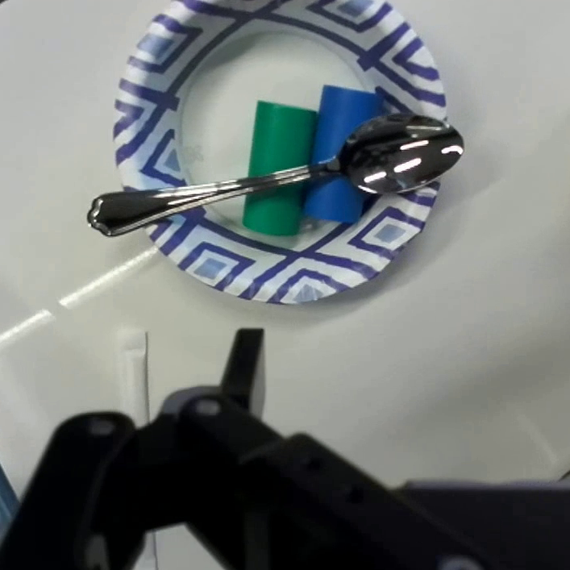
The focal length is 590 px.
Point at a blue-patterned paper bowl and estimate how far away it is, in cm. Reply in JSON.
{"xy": [336, 256], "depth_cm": 29.4}
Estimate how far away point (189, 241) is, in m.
0.283
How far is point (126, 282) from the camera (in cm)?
32.2
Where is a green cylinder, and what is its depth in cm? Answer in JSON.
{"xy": [286, 123], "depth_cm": 27.1}
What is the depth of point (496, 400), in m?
0.348
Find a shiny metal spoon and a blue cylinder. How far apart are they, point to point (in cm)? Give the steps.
Shiny metal spoon: at (405, 147), depth: about 25.6 cm
Blue cylinder: at (351, 107), depth: about 26.8 cm
Gap across the image: about 3.1 cm
Depth gap = 26.8 - 25.6 = 1.2 cm
Total distance = sqrt(gap across the image^2 + depth gap^2) = sqrt(3.1^2 + 1.2^2) = 3.3 cm
